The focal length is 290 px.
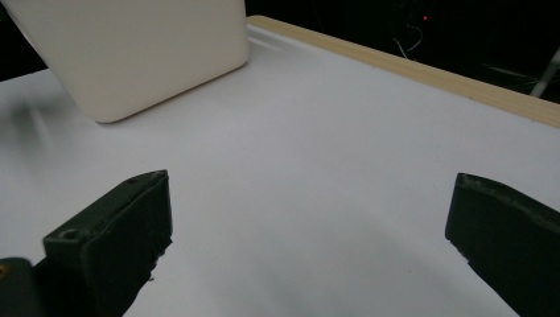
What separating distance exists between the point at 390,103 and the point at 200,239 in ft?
0.878

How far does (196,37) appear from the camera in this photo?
359 millimetres

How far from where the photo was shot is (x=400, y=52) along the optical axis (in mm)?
1485

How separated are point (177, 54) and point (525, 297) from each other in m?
0.377

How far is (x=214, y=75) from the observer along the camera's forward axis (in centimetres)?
41.1

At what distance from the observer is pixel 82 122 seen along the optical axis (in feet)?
1.189

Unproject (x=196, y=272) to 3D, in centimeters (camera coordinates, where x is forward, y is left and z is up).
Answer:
(20.7, 6.0, -8.3)

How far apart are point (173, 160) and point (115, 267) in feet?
0.815

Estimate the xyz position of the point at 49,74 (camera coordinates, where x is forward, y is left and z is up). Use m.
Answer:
(0.468, 0.378, 0.138)

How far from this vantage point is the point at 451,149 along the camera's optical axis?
0.283 meters

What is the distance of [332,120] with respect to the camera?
33.2 centimetres

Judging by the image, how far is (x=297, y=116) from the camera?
1.123 feet

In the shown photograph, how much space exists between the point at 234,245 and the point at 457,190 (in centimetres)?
17.5

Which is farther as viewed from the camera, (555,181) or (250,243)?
(555,181)

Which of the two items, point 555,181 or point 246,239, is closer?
point 246,239

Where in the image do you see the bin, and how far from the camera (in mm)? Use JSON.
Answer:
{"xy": [139, 53], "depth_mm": 323}

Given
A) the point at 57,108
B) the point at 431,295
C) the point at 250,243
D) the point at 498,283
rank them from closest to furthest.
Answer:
the point at 498,283 < the point at 431,295 < the point at 250,243 < the point at 57,108

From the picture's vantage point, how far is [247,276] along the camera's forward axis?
0.665 feet
